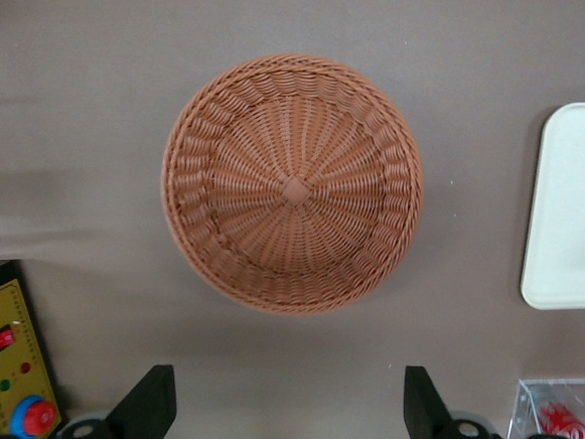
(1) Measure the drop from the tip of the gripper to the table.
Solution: 0.352 m
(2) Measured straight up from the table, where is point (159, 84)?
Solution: 0.000 m
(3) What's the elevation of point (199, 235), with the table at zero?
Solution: 0.037 m
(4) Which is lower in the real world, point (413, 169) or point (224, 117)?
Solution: point (224, 117)
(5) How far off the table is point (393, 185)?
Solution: 0.027 m
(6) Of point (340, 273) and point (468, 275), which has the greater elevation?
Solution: point (340, 273)
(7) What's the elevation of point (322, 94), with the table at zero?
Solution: 0.021 m
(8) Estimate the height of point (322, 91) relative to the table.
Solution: 0.024 m
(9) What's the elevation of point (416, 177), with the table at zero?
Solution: 0.059 m
